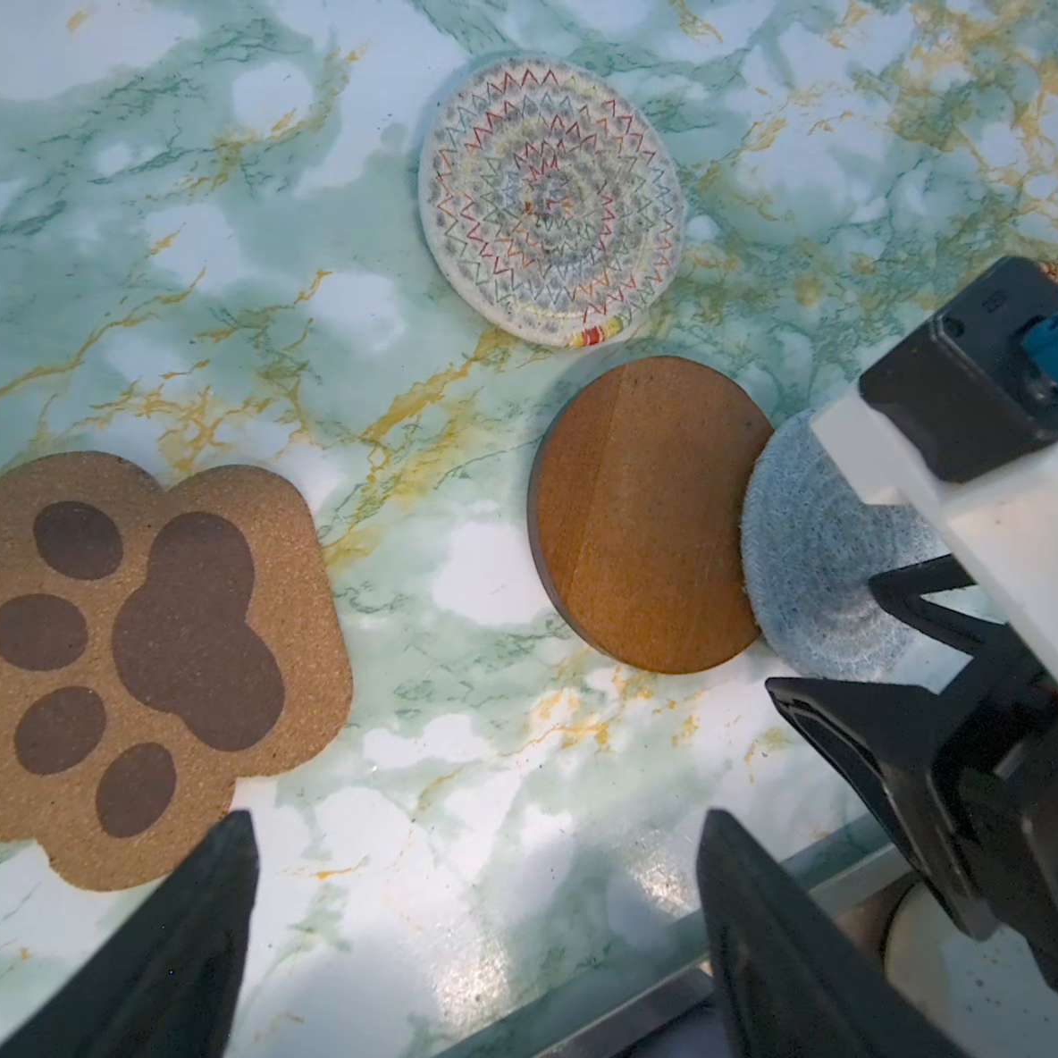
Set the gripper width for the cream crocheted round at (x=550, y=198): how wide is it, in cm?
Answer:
10.9 cm
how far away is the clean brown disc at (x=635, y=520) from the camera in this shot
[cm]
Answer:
21.9 cm
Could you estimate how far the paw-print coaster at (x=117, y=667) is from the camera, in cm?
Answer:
17.9 cm
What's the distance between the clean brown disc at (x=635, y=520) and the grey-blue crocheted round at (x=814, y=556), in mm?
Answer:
73 mm
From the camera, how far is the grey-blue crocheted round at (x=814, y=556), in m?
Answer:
0.230 m
